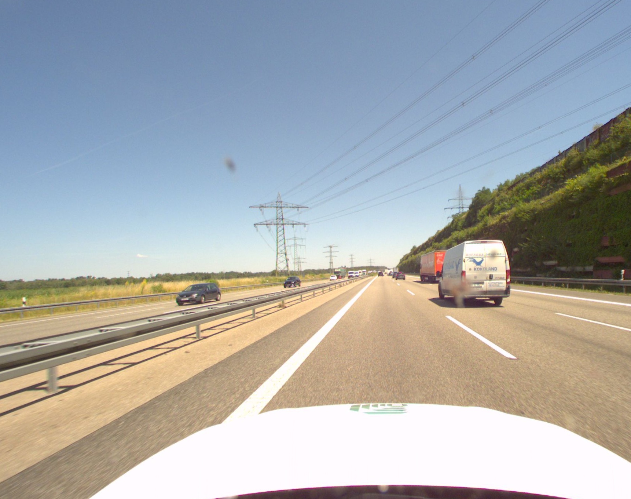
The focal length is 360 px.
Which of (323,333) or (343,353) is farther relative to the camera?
(323,333)

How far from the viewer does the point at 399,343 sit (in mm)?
7320

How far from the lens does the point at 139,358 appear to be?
7.50 meters

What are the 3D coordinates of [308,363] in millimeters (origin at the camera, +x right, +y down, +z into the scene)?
(-67, 1923, 6097)

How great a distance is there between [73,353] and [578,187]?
110 feet

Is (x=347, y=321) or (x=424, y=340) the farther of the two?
(x=347, y=321)

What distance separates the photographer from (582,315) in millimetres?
9910

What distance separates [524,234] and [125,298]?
40.8 m

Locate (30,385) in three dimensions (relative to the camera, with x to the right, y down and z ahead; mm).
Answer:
(-4183, 2045, 6046)

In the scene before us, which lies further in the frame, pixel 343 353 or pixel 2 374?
pixel 343 353

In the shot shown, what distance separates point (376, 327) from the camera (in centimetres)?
979

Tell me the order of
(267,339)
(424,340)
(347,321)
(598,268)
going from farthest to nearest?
1. (598,268)
2. (347,321)
3. (267,339)
4. (424,340)

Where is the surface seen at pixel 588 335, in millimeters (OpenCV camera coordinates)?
(6108, 1881, 6961)

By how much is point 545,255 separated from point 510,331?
1191 inches

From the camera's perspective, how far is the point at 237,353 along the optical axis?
720 centimetres

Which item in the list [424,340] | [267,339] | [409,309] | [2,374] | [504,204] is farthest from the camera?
[504,204]

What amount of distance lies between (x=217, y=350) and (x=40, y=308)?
80.3 ft

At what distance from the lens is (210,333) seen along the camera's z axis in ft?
34.2

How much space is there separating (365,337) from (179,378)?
4.17m

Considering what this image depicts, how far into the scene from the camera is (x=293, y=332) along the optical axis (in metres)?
9.45

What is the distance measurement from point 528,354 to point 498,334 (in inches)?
85.5

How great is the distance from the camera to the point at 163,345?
8.94 metres

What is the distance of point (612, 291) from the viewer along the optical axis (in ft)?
58.3
